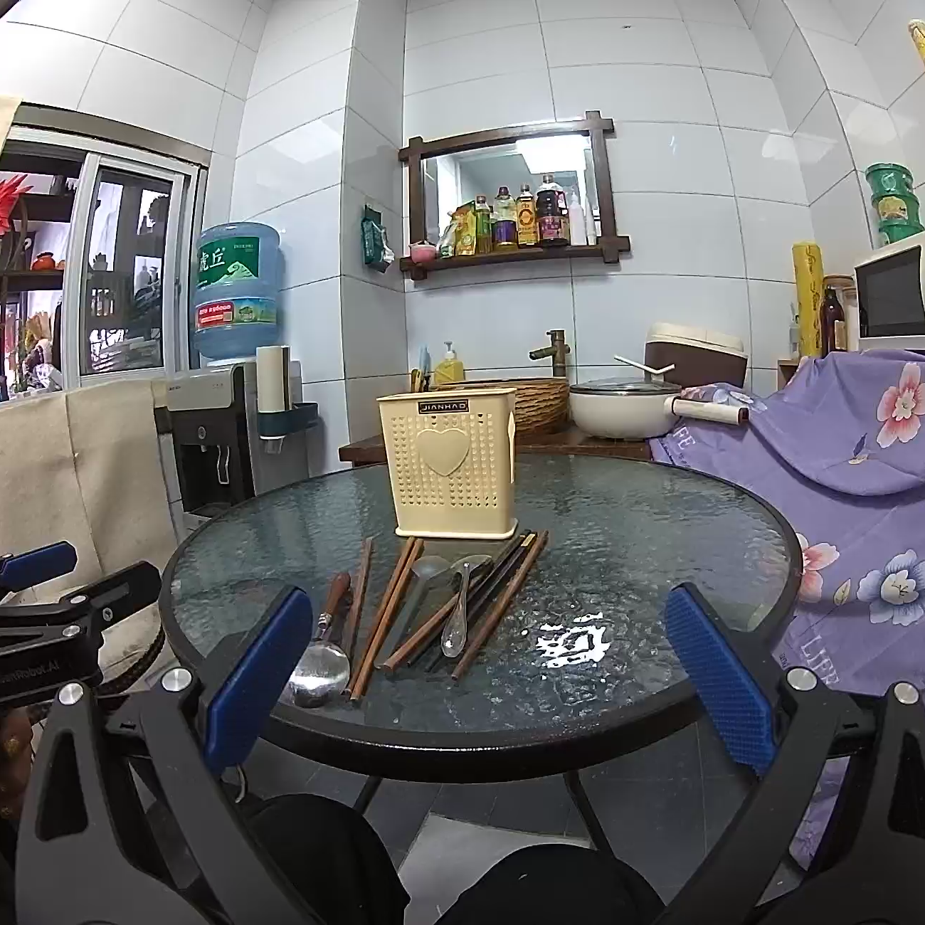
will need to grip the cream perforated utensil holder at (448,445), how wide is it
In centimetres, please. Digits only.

13.4

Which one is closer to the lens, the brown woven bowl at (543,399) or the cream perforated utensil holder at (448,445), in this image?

cream perforated utensil holder

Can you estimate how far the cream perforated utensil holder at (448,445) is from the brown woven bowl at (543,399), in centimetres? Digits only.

65.7

